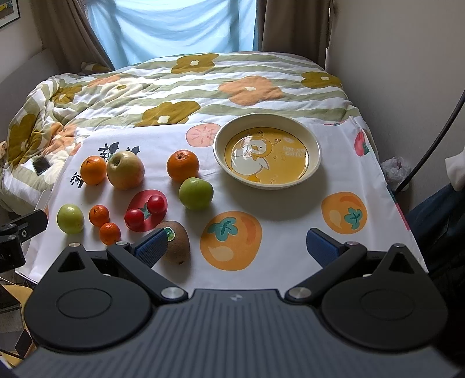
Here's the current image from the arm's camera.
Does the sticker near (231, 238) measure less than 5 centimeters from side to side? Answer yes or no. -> No.
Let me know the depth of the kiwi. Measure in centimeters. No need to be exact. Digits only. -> 28
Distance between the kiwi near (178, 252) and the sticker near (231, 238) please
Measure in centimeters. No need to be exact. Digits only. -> 8
